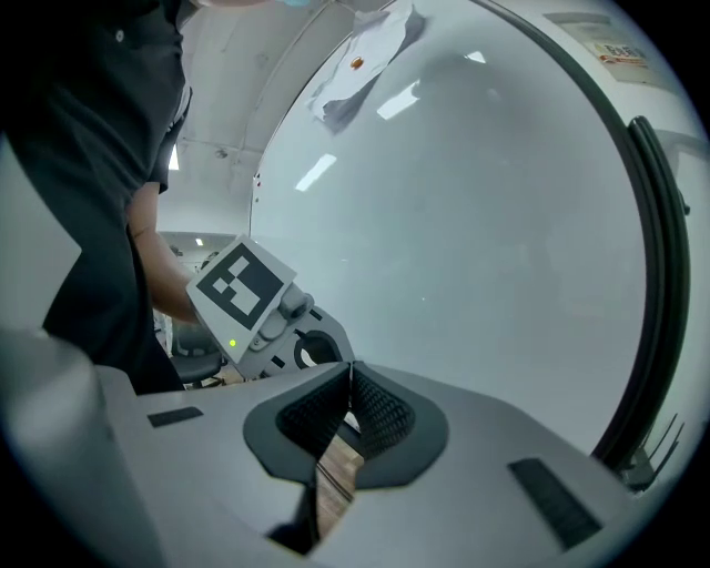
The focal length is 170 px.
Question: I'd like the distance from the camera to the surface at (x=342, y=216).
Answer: Its depth is about 9.4 inches.

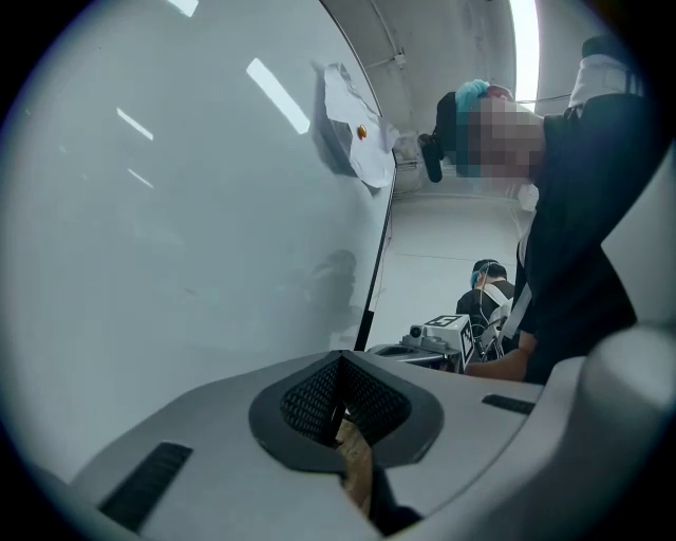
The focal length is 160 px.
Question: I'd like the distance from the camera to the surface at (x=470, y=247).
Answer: Its depth is about 62.4 inches.

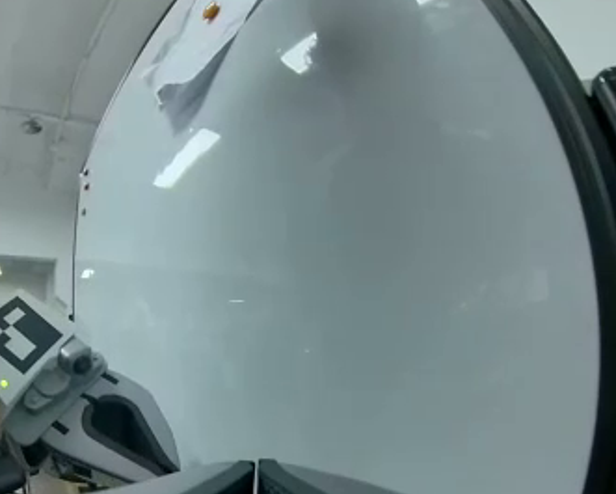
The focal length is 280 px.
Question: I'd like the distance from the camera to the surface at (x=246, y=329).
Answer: Its depth is about 7.8 inches.

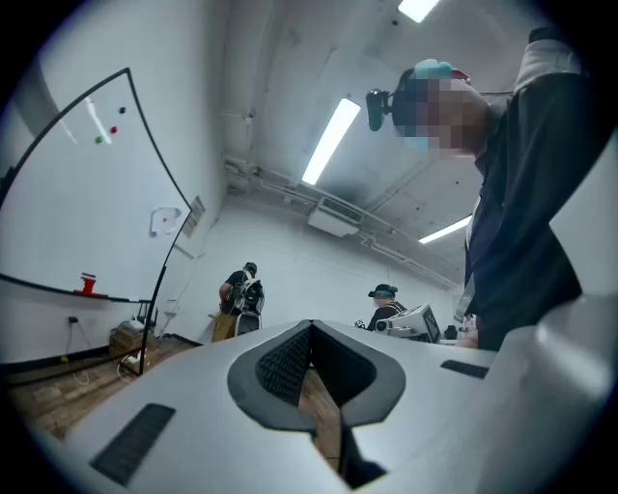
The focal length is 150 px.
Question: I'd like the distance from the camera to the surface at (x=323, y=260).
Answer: Its depth is about 122.8 inches.

